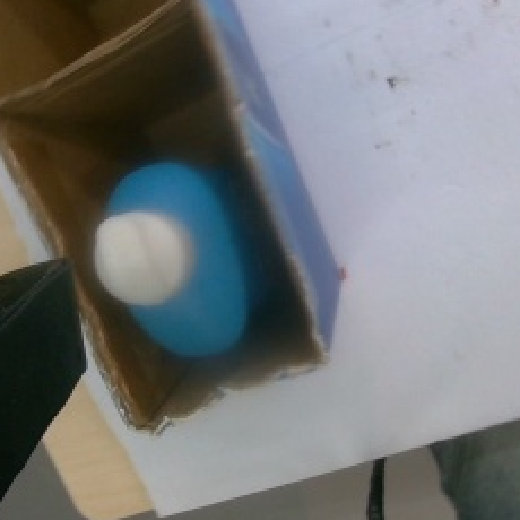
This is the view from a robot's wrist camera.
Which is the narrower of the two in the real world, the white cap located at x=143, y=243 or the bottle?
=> The white cap
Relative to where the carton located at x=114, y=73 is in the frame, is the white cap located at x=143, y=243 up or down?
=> Down
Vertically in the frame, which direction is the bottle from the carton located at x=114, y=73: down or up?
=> Down
